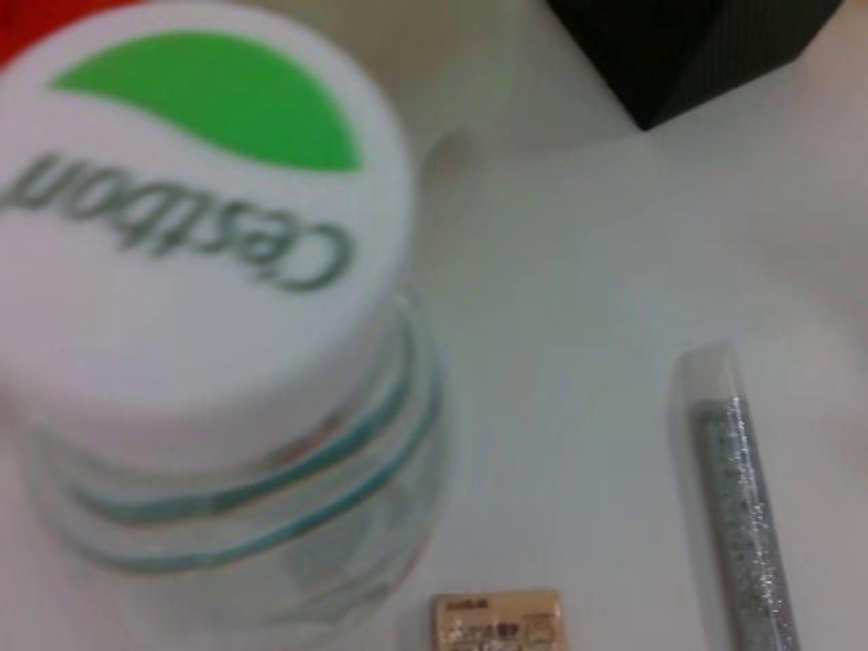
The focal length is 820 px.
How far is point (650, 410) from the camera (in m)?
0.242
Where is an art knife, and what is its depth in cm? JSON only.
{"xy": [739, 516], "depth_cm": 22.6}
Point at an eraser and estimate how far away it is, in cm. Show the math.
Location: (495, 625)
Opposite edges: (431, 619), (563, 619)
Size in the image = 563 - 431 = 132 px
True size ≈ 3.3 cm
Depth = focal length * true size / size in the image = 820 * 3.3 / 132 = 20.5 cm
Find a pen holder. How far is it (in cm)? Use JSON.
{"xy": [692, 41], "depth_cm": 23.9}
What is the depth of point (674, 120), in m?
0.280
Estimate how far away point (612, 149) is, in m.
0.273
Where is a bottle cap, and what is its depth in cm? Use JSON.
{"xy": [178, 204], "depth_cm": 5.5}
